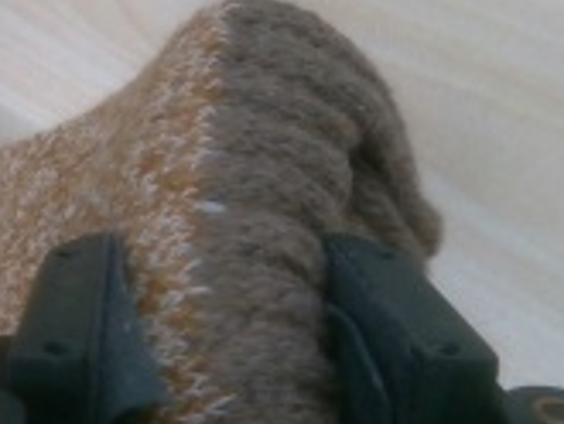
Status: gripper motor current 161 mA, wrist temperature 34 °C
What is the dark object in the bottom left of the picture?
One of your gripper's fingers
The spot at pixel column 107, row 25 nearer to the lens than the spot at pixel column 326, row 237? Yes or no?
no
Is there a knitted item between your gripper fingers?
Yes, a knitted item is between your gripper fingers.
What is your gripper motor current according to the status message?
161 mA
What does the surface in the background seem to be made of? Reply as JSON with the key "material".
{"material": "light wood or wood-look laminate"}
